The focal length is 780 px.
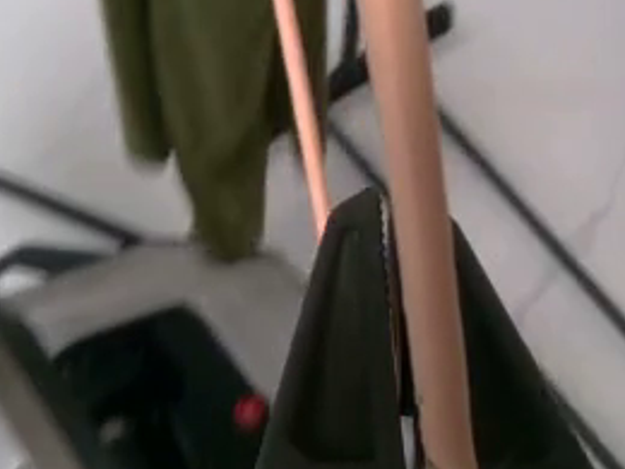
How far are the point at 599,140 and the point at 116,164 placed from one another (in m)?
0.73

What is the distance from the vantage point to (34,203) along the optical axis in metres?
1.12

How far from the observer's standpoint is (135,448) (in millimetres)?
799

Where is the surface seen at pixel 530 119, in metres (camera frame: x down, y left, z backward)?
(-0.178, -0.336, -1.197)

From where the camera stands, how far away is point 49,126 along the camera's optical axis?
46.22 inches

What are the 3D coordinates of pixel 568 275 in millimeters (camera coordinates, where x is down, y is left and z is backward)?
(59, -367, -1107)

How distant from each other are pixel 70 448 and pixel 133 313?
0.48m

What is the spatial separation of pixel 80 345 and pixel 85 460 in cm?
48.1

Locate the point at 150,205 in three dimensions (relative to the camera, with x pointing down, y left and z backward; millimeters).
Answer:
(-42, 236, -1133)

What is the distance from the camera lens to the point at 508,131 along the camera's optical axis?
46.82 inches

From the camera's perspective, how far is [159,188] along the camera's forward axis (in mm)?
1141

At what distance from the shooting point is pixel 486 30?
49.12 inches

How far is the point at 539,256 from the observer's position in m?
1.12

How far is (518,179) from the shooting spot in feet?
3.82

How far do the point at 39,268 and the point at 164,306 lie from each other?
16.6 centimetres

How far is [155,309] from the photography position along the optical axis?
0.81m
